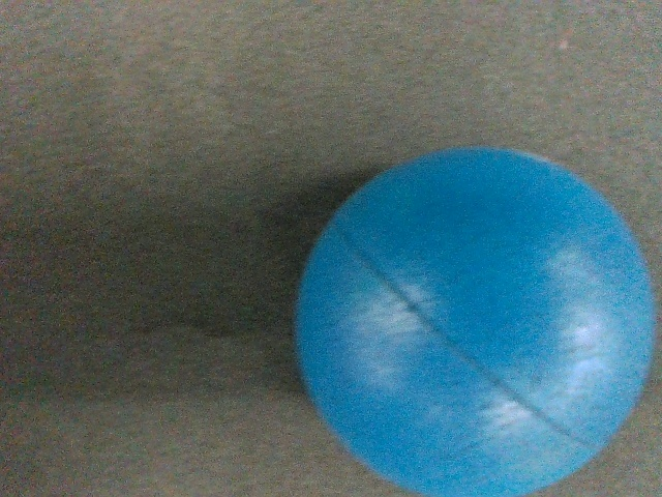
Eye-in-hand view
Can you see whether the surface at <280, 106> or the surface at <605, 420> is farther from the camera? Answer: the surface at <280, 106>
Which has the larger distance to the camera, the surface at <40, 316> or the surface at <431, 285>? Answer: the surface at <40, 316>
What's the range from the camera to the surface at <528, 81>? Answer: 14.9 centimetres
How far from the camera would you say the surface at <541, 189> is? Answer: 9.6 centimetres
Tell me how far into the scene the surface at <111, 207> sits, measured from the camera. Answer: 14.9 centimetres
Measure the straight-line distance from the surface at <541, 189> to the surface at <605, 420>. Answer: 3.6 centimetres
